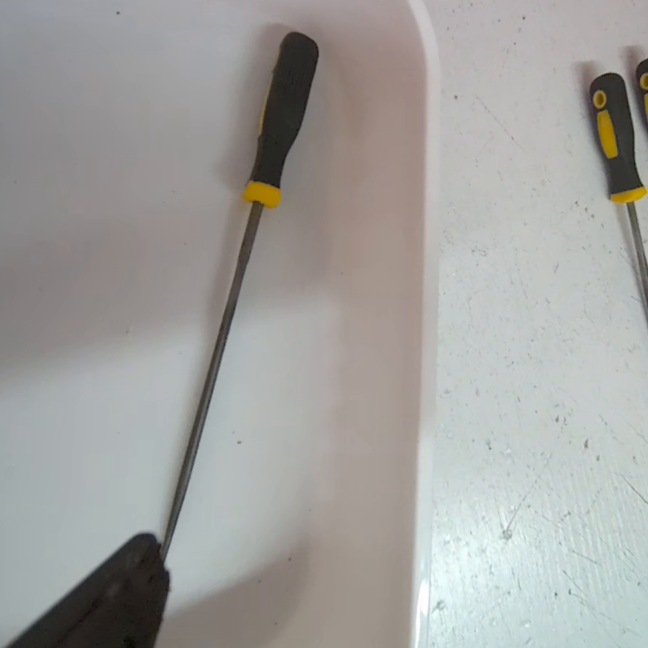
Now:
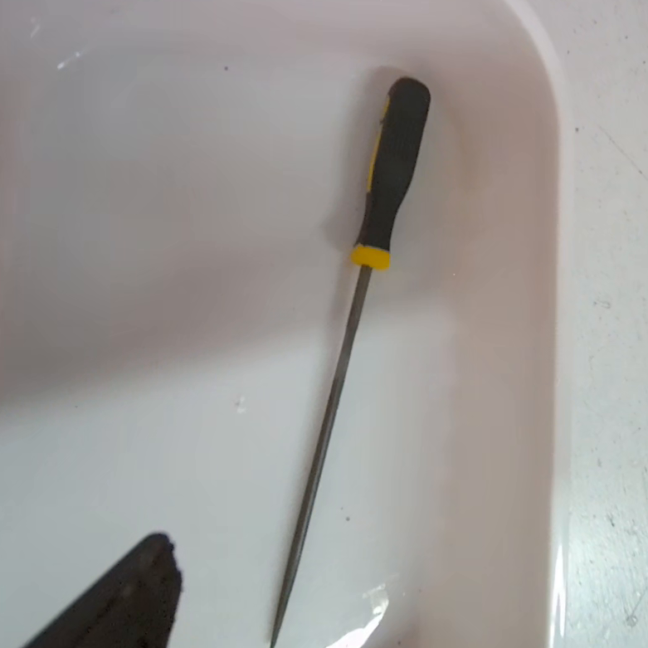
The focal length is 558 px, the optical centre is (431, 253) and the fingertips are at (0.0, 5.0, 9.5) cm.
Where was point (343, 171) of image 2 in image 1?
[236, 117]
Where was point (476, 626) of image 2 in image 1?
[366, 540]
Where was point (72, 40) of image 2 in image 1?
out of view
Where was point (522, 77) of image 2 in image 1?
[400, 38]
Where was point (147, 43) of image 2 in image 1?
out of view
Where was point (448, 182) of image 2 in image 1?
[334, 130]
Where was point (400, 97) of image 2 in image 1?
[290, 49]
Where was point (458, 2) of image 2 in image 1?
out of view
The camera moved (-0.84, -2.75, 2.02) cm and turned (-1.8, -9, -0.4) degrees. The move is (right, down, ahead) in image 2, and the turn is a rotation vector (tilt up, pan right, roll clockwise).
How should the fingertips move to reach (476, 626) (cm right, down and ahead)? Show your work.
Match in image 1: (366, 540)
Lens distortion: small
With the camera's turn undone = (366, 540) rotated by (1.8, 9, 0.4) degrees = (452, 516)
Parallax in y = 516 - 626 = -110 px
Pixels from centre = 516 - 253 = 263 px
Depth = (focal length · move down - pixels from centre · move ahead) / parallax = (558 · (-2.75) - 263 · 2.02) / (-110) = (-1534.5 - 531.26) / (-110) = -2065.76 / (-110) = 18.8 cm
Right of the camera ≈ 1.5 cm
Down from the camera ≈ 11.8 cm
Offset = (right, down, depth) - fingertips = (1.5, 11.8, 18.8) - (0.0, 5.0, 9.5) = (1.5, 6.8, 9.3) cm
Between the fingers? no
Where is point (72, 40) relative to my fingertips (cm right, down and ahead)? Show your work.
Match in image 1: out of view, so can't triangulate
Depth ≈ 17.0 cm
Right of the camera ≈ -11.0 cm
Down from the camera ≈ -6.1 cm
Offset = (right, down, depth) - fingertips = (-11.0, -6.1, 17.0) - (0.0, 5.0, 9.5) = (-11.0, -11.1, 7.5) cm
Between the fingers? no
